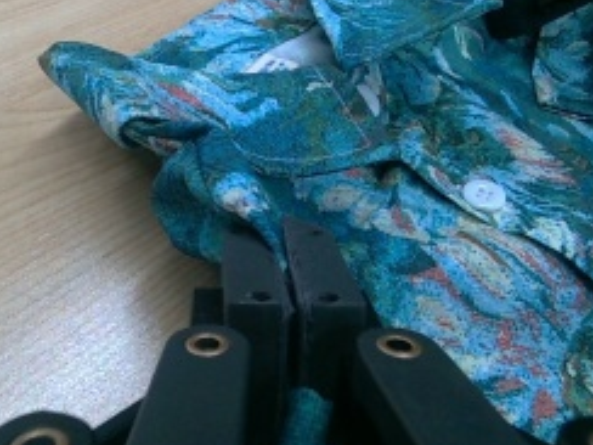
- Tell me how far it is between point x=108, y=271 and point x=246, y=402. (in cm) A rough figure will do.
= 8
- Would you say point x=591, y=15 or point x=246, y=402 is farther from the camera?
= point x=591, y=15
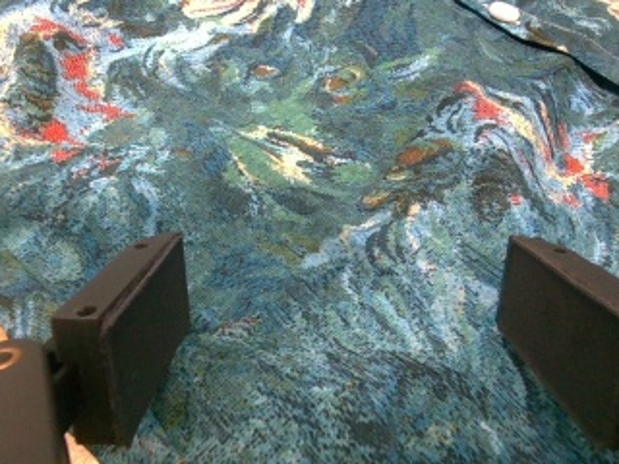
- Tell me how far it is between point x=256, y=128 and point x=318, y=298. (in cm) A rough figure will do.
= 6
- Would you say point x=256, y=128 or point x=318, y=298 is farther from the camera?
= point x=256, y=128
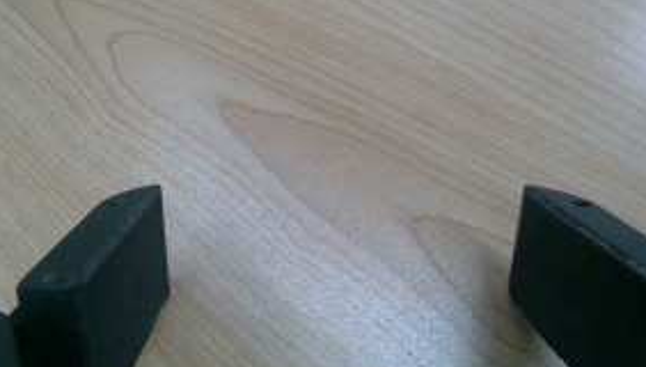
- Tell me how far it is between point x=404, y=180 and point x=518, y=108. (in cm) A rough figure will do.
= 4
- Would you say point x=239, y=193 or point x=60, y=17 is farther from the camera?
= point x=60, y=17
